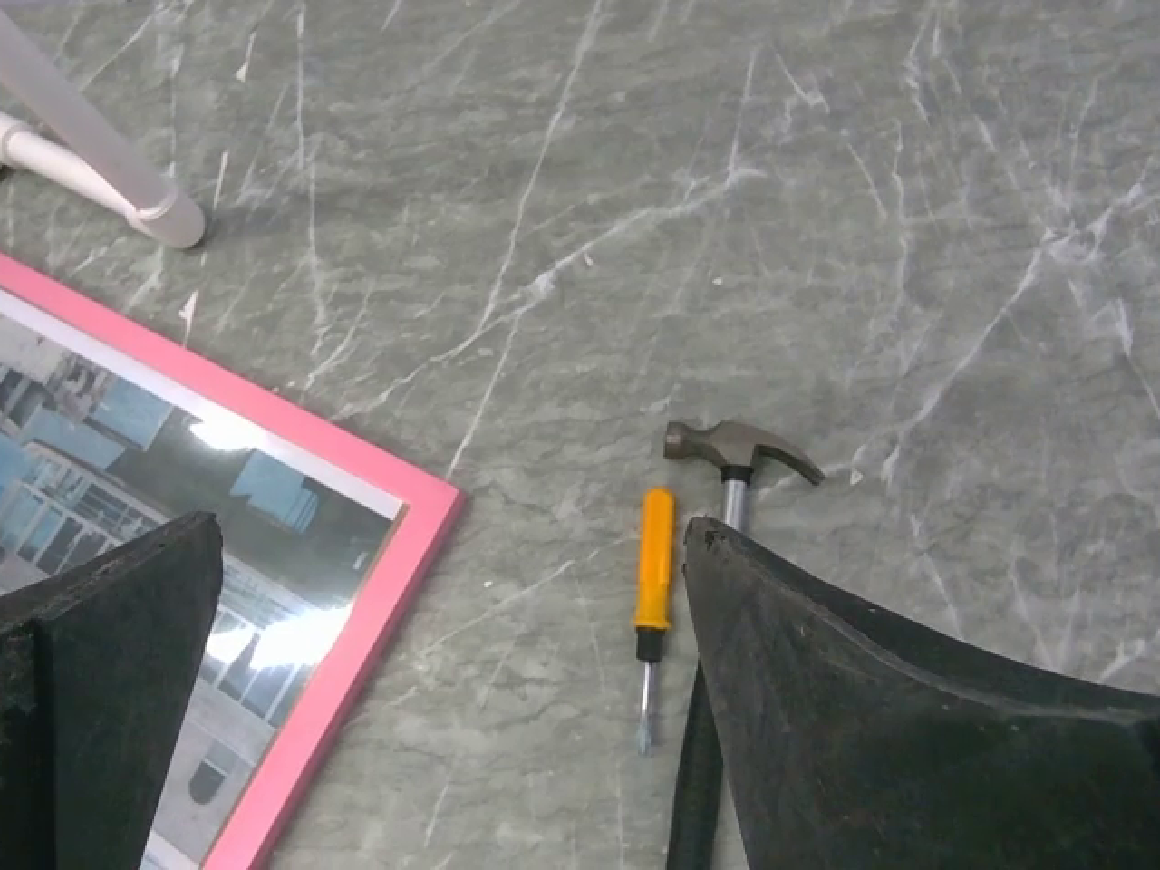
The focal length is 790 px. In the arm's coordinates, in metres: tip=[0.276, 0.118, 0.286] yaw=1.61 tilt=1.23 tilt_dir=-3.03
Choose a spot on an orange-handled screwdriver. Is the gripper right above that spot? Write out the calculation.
Orange-handled screwdriver: pixel (649, 620)
Spot straight below the gripper: (582, 651)
Gap right in the image ≈ 0.034 m
Gap up in the image ≈ 0.012 m
Image right, in the arm's axes = (cos(yaw), sin(yaw)) = (cos(1.61), sin(1.61)) = (-0.039, 0.999)
Image up, in the arm's axes = (-sin(yaw), cos(yaw)) = (-0.999, -0.039)
Move = gap right · image right + gap up · image up = 0.034 · (-0.039, 0.999) + 0.012 · (-0.999, -0.039) = (-0.013, 0.033) m
Goal = tip + move = (0.276, 0.118) + (-0.013, 0.033) = (0.263, 0.151) m
Distance to move = √((-0.013)² + 0.033²) = 0.035 m
Lined up (within 0.02 m)? 0.035 ≥ 0.02, so no
